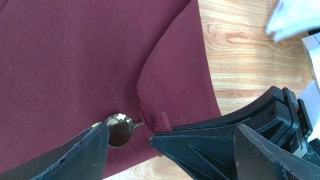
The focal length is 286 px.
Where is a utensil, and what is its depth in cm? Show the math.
Position in the image: (118, 129)
Opposite edges: (107, 118), (131, 138)
Size in the image = sqrt((131 - 107)**2 + (138 - 118)**2) = 31 px
Physical size ~ 3.9 cm
Distance from the camera = focal length * physical size / size in the image = 286 * 3.9 / 31 = 36.0 cm
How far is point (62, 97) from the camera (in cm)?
32.5
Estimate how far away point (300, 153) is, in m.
0.19
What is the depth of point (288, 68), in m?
0.56
